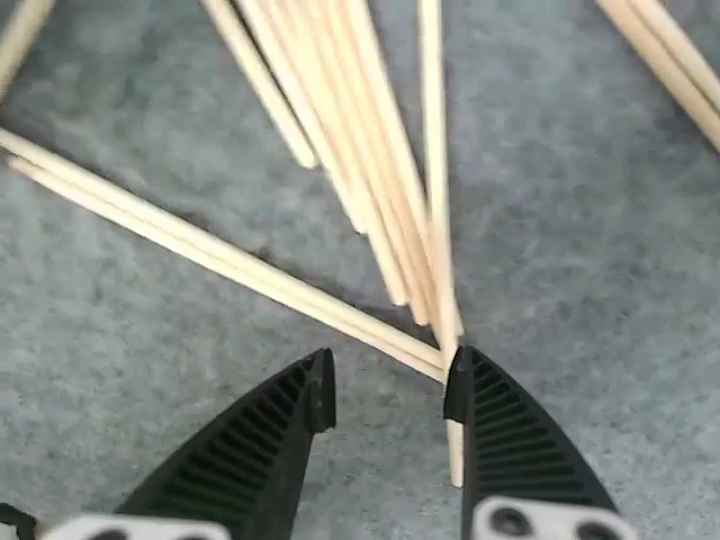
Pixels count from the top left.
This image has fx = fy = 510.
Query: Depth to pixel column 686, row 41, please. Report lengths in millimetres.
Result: about 157 mm
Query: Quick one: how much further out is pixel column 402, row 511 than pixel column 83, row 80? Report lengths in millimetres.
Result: about 67 mm
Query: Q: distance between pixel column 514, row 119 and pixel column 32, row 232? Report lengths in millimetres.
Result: about 165 mm
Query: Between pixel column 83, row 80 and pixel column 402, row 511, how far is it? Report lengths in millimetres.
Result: about 203 mm
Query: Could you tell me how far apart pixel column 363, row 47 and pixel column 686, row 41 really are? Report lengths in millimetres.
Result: about 100 mm
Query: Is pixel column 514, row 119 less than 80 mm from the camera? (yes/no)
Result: no
